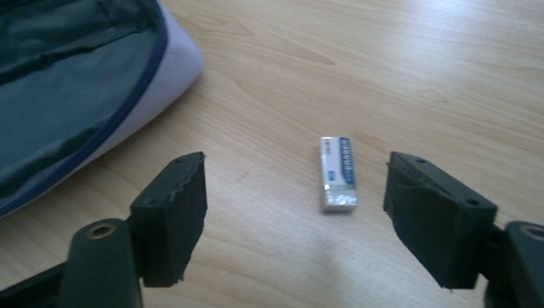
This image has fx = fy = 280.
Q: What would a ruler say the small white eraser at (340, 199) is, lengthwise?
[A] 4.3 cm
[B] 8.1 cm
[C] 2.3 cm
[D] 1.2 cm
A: A
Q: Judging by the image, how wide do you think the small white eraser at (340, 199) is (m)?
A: 0.018 m
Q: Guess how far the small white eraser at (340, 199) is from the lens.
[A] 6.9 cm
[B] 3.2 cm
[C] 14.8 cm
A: C
